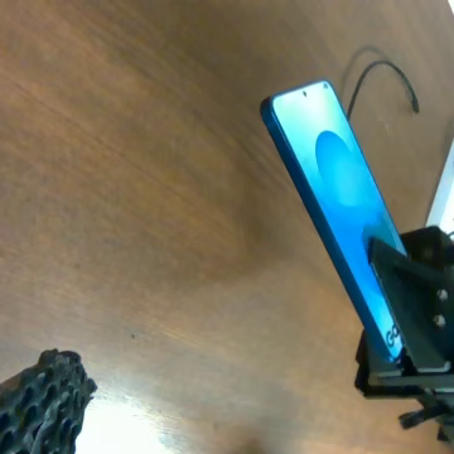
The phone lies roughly 6.0 inches from the fingertips.
